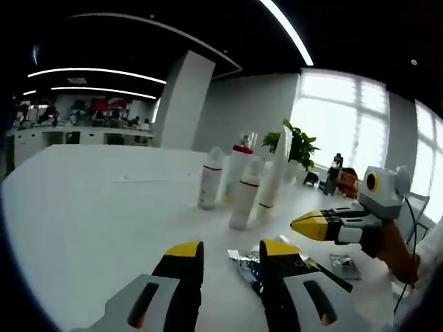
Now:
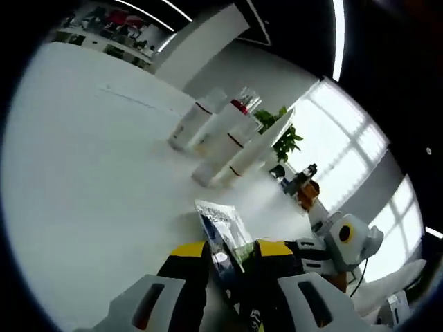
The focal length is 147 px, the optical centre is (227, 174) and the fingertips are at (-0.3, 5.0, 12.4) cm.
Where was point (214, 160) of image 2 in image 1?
[239, 208]
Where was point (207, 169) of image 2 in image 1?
[237, 217]
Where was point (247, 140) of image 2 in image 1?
[259, 179]
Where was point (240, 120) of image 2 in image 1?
[248, 160]
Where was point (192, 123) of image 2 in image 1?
[209, 184]
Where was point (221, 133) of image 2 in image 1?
[237, 182]
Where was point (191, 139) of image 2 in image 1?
[216, 195]
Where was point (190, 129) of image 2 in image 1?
[211, 189]
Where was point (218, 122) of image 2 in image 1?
[231, 172]
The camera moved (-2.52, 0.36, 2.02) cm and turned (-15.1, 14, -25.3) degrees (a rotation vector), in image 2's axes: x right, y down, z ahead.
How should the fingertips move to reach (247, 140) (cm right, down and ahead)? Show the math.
In image 1: (259, 179)
Lens distortion: small
Corrected for the turn = (259, 179) rotated by (15.1, -14, 25.3) degrees = (227, 147)
Disparity in x = 227 - 247 = -20 px
Pixels from centre = 227 - 227 = 0 px
Depth = (focal length × move right - pixels from centre × move ahead) / disparity = (147 × (-2.52) - 0 × 2.02) / (-20) = (-370.44 - 0) / (-20) = -370.44 / (-20) = 18.5 cm
Right of the camera = (x - centre x) × depth / focal length = (247 - 227) × 18.5 / 147 = 2.5 cm
Down from the camera = (y - centre y) × depth / focal length = (140 - 174) × 18.5 / 147 = -4.3 cm
Offset = (right, down, depth) - fingertips = (2.5, -4.3, 18.5) - (-0.3, 5.0, 12.4) = (2.8, -9.3, 6.1) cm
Between the fingers? no
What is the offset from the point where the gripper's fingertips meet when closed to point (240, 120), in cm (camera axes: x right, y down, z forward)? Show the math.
In image 1: (248, 160)
Lens distortion: small
Corrected for the turn = (248, 160) rotated by (15.1, -14, 25.3) degrees = (226, 123)
Disparity in x = 226 - 240 = -14 px
Pixels from centre = 226 - 227 = -1 px
Depth = (focal length × move right - pixels from centre × move ahead) / disparity = (147 × (-2.52) - (-1) × 2.02) / (-14) = (-370.44 - (-2.02)) / (-14) = -368.42 / (-14) = 26.3 cm
Right of the camera ≈ 2.4 cm
Down from the camera ≈ -10.2 cm
Offset = (right, down, depth) - fingertips = (2.4, -10.2, 26.3) - (-0.3, 5.0, 12.4) = (2.7, -15.2, 13.9) cm
Between the fingers? no
